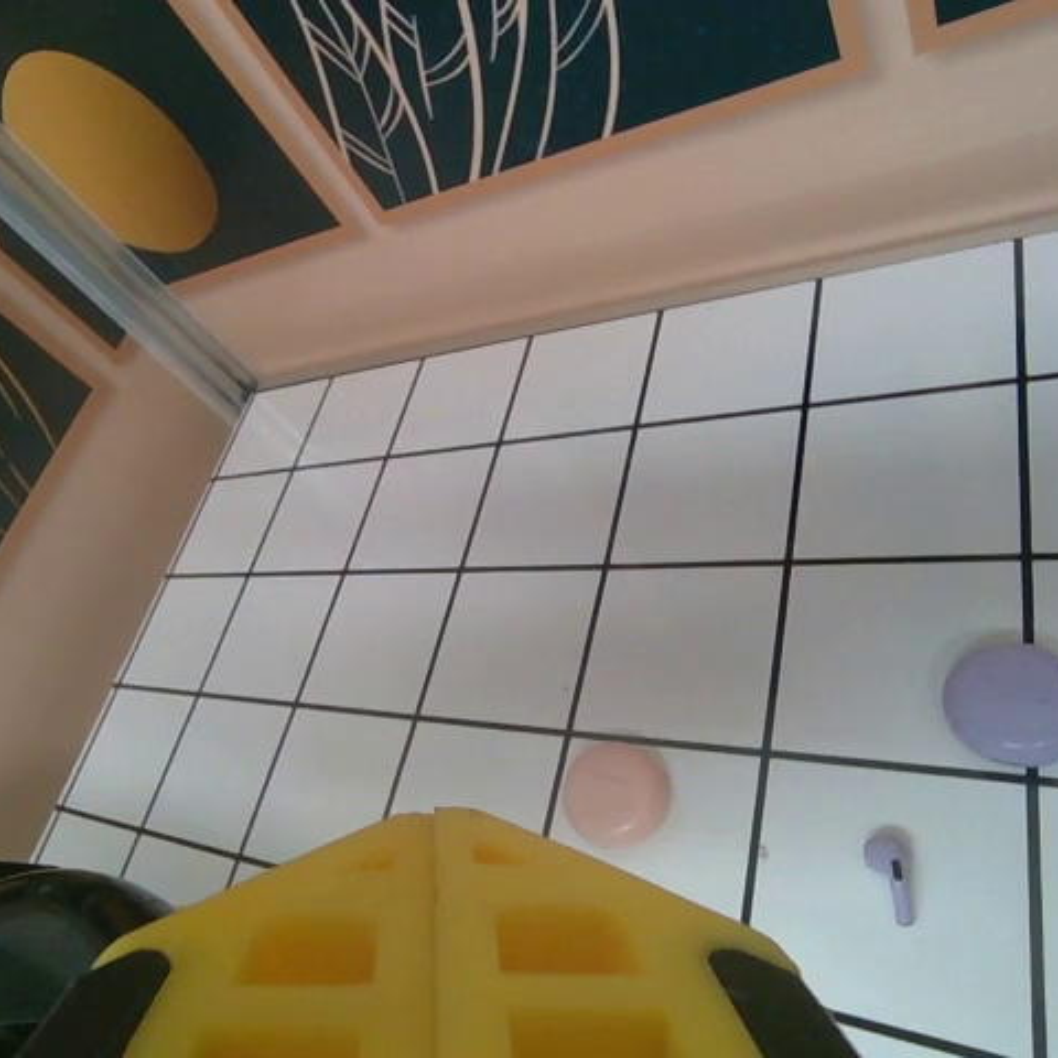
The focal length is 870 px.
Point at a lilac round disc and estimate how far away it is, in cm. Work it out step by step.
Position in the image: (1019, 704)
Opposite edges: (983, 756), (1054, 650)
Span in the image = √((1054 - 983)² + (756 - 650)²) = 128 px
True span ≈ 5.0 cm
Depth = focal length × true span / span in the image = 870 × 5.0 / 128 = 34.0 cm
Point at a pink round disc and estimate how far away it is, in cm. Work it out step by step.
Position in the image: (618, 794)
Opposite edges: (563, 795), (671, 795)
Span in the image = 671 - 563 = 108 px
True span ≈ 5.0 cm
Depth = focal length × true span / span in the image = 870 × 5.0 / 108 = 40.3 cm
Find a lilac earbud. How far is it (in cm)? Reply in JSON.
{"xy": [893, 873], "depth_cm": 33.1}
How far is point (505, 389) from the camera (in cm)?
62.9
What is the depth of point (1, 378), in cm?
70.7
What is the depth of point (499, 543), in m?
0.552
